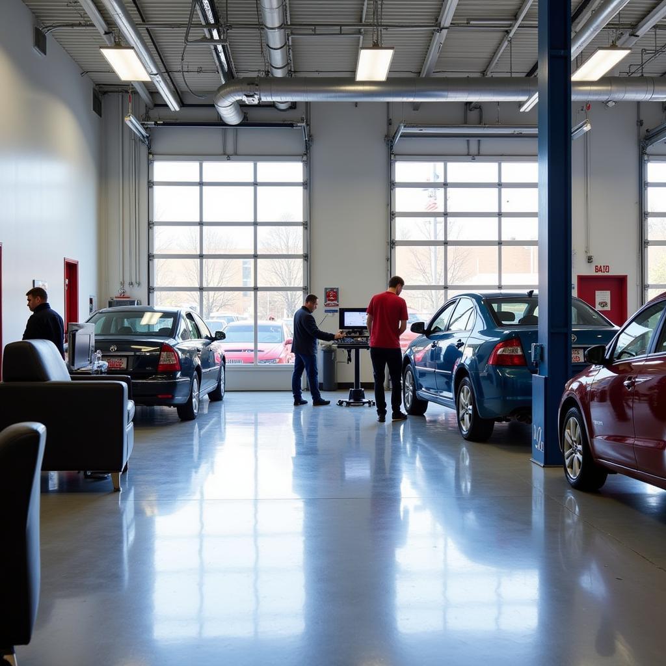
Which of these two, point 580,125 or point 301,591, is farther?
point 580,125

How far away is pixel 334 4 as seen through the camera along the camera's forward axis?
10.9 metres

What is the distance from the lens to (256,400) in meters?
12.7

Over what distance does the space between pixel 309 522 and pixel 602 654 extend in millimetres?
2215

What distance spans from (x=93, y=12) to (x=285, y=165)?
5772 millimetres

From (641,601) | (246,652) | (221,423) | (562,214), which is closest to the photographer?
(246,652)

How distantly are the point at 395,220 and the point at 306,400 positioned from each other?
4.79 metres

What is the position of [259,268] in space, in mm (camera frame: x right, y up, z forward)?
(-1519, 1319, 15086)

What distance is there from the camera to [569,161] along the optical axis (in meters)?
6.37

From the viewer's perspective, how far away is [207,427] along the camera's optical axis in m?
8.95

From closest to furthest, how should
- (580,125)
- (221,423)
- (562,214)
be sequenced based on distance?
1. (562,214)
2. (221,423)
3. (580,125)

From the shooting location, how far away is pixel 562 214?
21.0 feet

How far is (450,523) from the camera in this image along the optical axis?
15.0 ft

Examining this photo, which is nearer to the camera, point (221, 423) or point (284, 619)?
point (284, 619)

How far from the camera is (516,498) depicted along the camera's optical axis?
5223mm

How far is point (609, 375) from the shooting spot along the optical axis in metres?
4.91

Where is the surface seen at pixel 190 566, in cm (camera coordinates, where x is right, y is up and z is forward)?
(-73, -119, 374)

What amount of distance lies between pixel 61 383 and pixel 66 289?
7816 mm

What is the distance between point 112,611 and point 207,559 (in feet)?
2.58

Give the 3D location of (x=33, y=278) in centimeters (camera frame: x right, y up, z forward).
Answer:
(-447, 82, 1095)

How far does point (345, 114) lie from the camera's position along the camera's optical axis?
593 inches

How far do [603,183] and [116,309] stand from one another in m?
10.6

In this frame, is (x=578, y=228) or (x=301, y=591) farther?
(x=578, y=228)
